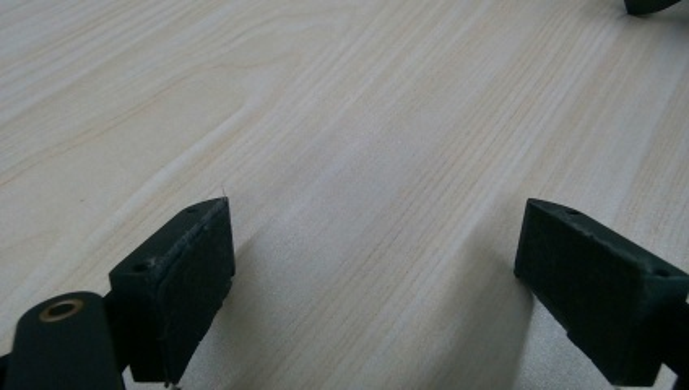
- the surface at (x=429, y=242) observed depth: 11 centimeters
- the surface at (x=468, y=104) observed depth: 13 centimeters
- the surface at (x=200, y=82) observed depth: 14 centimeters
